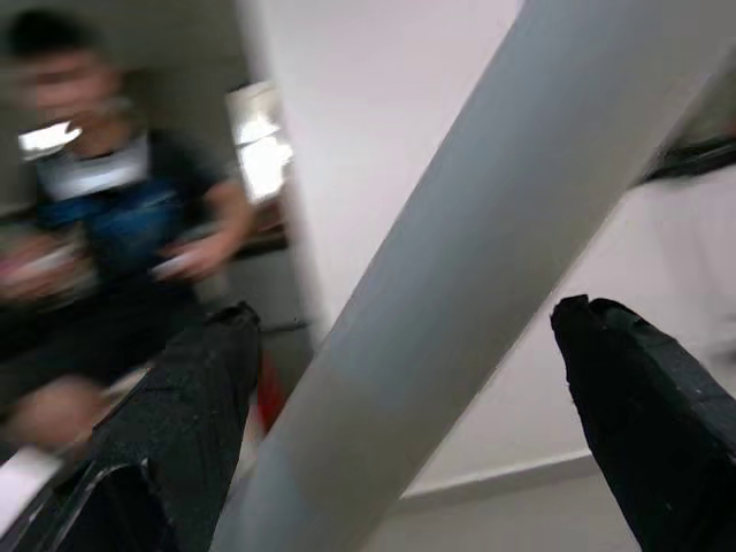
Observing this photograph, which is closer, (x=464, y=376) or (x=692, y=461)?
(x=692, y=461)

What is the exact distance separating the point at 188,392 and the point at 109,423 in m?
0.01

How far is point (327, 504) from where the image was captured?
9.2cm

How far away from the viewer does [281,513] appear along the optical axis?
0.306 feet

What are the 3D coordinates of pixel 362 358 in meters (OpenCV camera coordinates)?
(-0.001, 0.016, 0.084)

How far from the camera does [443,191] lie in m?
0.08

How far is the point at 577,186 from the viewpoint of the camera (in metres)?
0.07

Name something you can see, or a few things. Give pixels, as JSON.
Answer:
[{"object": "blurred person", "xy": [105, 217]}]

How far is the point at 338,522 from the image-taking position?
9.4 centimetres

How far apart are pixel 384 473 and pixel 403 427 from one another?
0.01m

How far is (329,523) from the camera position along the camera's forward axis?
0.09 meters

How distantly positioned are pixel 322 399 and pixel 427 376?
0.02 meters

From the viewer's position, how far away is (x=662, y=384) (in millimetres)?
67

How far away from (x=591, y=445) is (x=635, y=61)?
2.83 inches

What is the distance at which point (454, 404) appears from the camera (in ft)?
0.31

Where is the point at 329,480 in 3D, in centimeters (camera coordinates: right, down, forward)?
(-0.7, 4.0, 9.0)

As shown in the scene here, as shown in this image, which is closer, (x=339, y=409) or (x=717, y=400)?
(x=717, y=400)
